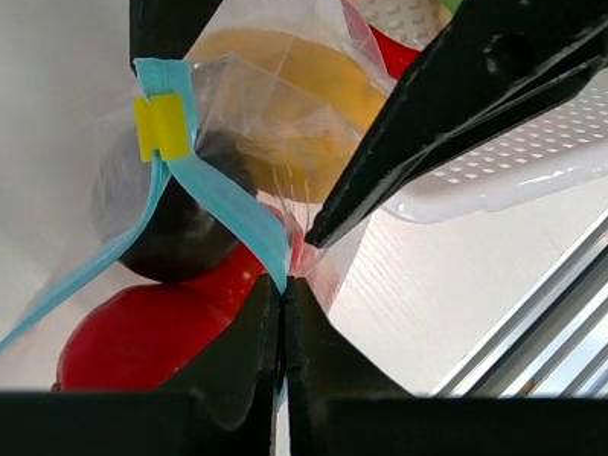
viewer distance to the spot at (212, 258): 0.22 meters
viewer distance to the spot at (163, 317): 0.21 meters
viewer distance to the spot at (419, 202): 0.29 meters
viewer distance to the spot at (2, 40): 0.32 meters
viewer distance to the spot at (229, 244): 0.22 meters
